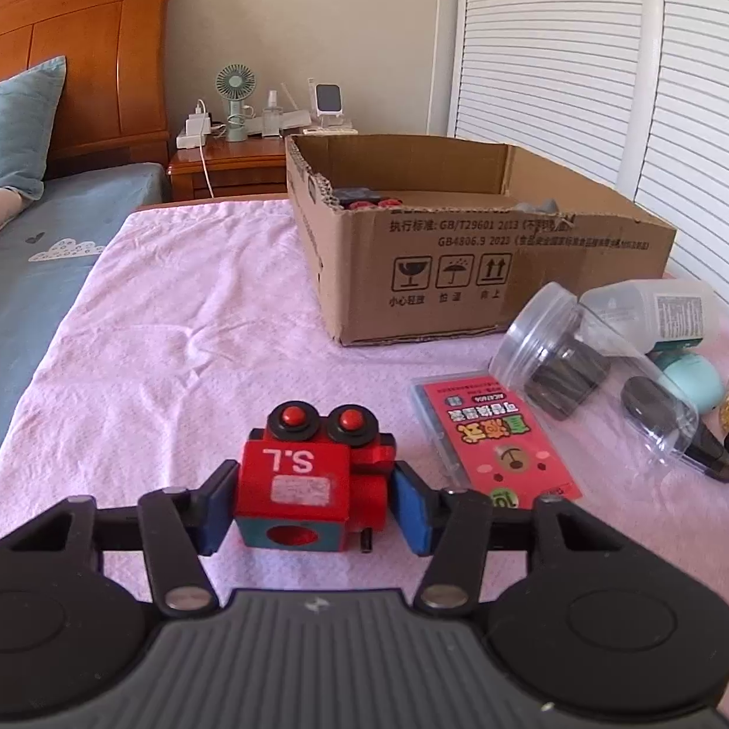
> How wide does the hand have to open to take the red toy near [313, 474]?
4.6 centimetres or so.
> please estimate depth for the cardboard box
20.9 centimetres.
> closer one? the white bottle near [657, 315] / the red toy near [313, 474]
The red toy, I think.
